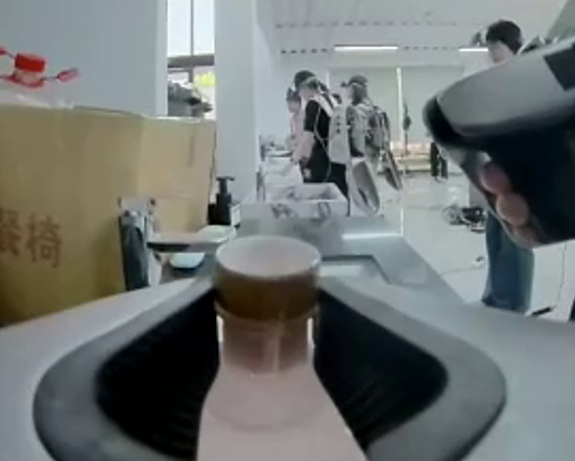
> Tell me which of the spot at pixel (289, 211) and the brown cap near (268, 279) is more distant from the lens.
the spot at pixel (289, 211)
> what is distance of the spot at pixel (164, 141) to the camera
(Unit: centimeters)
53.9 cm
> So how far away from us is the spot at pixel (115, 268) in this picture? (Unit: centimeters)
50.3 cm
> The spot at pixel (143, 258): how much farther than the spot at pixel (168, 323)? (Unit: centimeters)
34.5 cm
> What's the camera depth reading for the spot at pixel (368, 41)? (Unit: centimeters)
398.1 cm
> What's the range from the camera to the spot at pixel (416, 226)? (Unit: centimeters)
391.1 cm
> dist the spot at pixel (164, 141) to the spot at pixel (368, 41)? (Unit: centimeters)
449.4 cm
